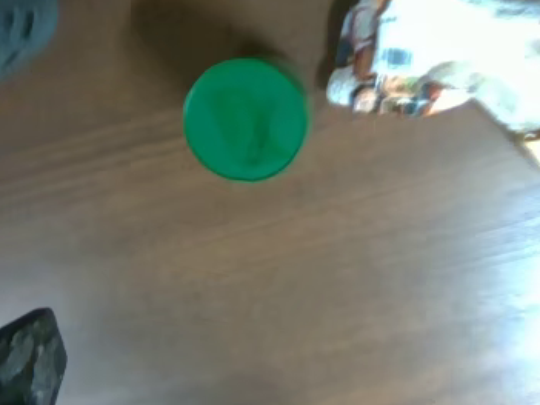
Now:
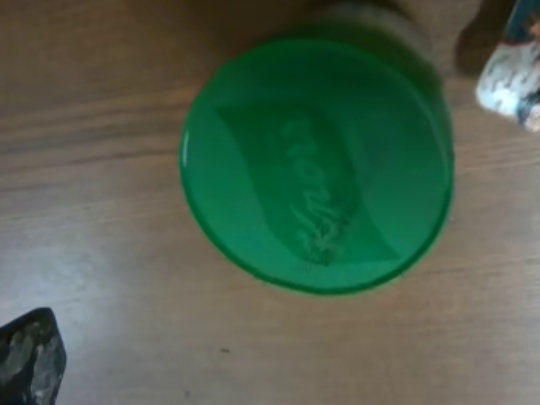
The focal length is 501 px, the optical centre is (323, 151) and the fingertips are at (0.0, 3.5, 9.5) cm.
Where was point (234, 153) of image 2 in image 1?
[209, 116]
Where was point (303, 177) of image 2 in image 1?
[242, 123]
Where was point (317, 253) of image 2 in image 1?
[250, 159]
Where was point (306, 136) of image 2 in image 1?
[242, 103]
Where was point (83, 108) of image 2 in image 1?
[100, 134]
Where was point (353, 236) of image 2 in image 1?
[265, 149]
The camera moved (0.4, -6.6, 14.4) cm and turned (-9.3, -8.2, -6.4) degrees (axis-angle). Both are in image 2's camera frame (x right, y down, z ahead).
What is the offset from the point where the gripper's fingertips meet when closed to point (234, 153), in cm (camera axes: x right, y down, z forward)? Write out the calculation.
Same point in image 1: (209, 116)
Lens distortion: small
Without the rotation = (209, 116) rotated by (9.3, 8.2, 6.4) degrees = (290, 26)
Disparity in y = 26 - 153 = -127 px
Pixels from centre = 26 - 151 = -125 px
Depth = (focal length * move down - pixels from centre * move ahead) / disparity = (501 * (-6.6) - (-125) * 14.4) / (-127) = (-3306.6 - (-1800)) / (-127) = -1506.6 / (-127) = 11.9 cm
Right of the camera = (x - centre x) * depth / focal length = (234 - 323) * 11.9 / 501 = -2.1 cm
Down from the camera = (y - centre y) * depth / focal length = (153 - 151) * 11.9 / 501 = 0.0 cm
From the fingertips = (right, down, depth) - fingertips = (-2.1, 0.0, 11.9) - (0.0, 3.5, 9.5) = (-2.1, -3.5, 2.4) cm
Between the fingers? no
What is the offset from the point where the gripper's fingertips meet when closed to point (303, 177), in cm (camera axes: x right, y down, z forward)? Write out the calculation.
Same point in image 1: (242, 123)
Lens distortion: small
Without the rotation = (242, 123) rotated by (9.3, 8.2, 6.4) degrees = (322, 36)
Disparity in y = 36 - 177 = -141 px
Pixels from centre = 36 - 151 = -115 px
Depth = (focal length * move down - pixels from centre * move ahead) / disparity = (501 * (-6.6) - (-115) * 14.4) / (-141) = (-3306.6 - (-1656)) / (-141) = -1650.6 / (-141) = 11.7 cm
Right of the camera = (x - centre x) * depth / focal length = (303 - 323) * 11.7 / 501 = -0.5 cm
Down from the camera = (y - centre y) * depth / focal length = (177 - 151) * 11.7 / 501 = 0.6 cm
From the fingertips = (right, down, depth) - fingertips = (-0.5, 0.6, 11.7) - (0.0, 3.5, 9.5) = (-0.5, -2.9, 2.2) cm
Between the fingers? no
